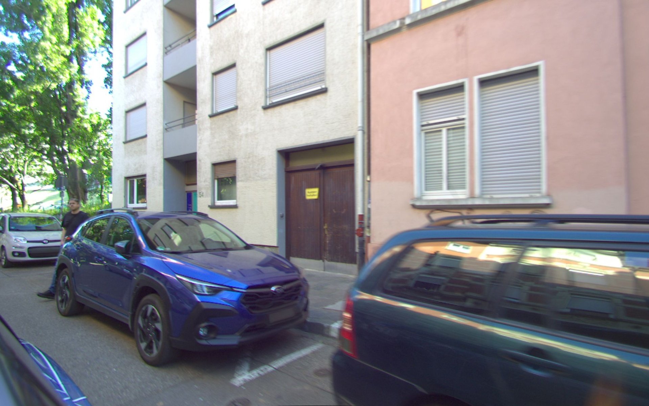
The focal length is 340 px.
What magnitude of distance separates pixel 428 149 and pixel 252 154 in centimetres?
487

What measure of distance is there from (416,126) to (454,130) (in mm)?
642

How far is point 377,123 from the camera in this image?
6.62 meters

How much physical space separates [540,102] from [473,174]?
1363 mm

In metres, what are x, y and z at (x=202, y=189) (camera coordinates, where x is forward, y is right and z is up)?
(10.75, -3.74, 0.37)

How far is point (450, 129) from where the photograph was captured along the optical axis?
5.99m

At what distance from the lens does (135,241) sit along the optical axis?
4.88 meters

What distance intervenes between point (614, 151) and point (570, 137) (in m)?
0.52

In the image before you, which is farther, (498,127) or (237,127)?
(237,127)

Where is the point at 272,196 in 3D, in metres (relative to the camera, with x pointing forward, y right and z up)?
(8.69, -1.21, 0.14)

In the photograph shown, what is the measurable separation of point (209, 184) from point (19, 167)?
2929 cm

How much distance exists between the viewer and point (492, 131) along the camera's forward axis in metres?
5.45

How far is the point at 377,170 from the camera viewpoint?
21.6ft

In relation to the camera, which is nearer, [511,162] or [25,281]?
[511,162]

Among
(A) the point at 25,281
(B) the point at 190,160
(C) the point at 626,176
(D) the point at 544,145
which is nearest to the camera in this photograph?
(C) the point at 626,176

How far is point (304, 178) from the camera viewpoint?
8.43 m

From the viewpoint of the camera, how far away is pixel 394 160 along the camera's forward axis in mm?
6364

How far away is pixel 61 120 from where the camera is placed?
23395mm

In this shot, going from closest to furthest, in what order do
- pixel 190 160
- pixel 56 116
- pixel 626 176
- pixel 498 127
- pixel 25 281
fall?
pixel 626 176 → pixel 498 127 → pixel 25 281 → pixel 190 160 → pixel 56 116

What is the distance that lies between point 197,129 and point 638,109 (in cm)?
1042

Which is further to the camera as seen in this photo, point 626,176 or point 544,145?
point 544,145

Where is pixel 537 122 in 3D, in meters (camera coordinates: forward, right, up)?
(5.07, 3.28, 1.16)

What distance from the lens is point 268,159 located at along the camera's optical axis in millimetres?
8775
